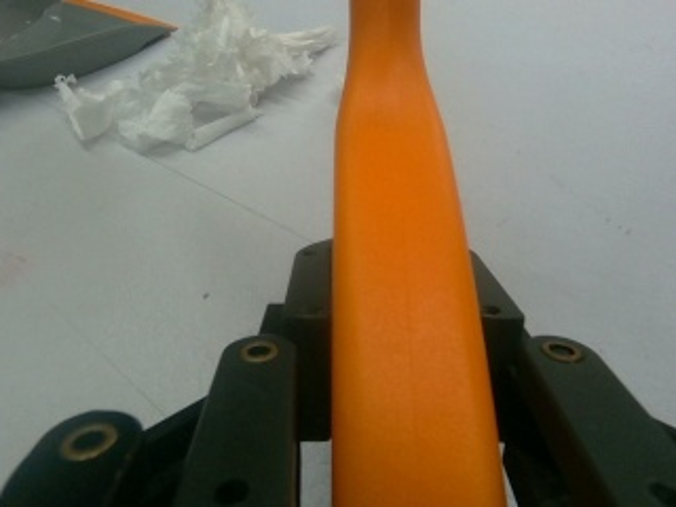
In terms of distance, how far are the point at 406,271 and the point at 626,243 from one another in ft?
0.49

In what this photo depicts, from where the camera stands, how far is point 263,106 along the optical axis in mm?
287

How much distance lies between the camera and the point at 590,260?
181 millimetres

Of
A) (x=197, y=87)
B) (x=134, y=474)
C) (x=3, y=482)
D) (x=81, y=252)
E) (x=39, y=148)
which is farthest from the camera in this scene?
(x=39, y=148)

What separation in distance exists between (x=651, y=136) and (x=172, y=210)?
24.0 cm

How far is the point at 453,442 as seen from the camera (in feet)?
0.20

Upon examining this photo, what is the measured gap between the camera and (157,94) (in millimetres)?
272

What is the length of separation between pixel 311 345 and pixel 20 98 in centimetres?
38.2

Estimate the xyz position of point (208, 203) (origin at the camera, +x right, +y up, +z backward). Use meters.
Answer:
(-0.067, 0.026, -0.238)

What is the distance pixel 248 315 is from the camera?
0.19 m

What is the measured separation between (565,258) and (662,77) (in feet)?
0.46

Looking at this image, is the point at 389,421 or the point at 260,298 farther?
the point at 260,298

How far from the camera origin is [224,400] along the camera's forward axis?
2.46 inches

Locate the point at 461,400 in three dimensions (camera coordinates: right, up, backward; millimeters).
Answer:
(18, -21, -65)

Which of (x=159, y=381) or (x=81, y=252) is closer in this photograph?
(x=159, y=381)

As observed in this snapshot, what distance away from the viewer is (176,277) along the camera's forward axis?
21.0 cm

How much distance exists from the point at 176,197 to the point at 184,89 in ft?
0.22

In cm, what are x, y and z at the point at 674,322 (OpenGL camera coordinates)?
(11.9, -2.4, -16.0)

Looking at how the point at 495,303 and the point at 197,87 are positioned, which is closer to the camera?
the point at 495,303

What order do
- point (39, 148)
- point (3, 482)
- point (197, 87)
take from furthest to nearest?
point (39, 148)
point (197, 87)
point (3, 482)

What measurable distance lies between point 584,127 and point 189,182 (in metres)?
0.21

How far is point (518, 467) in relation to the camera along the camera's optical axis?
0.07 m

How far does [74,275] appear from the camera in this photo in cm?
22.1
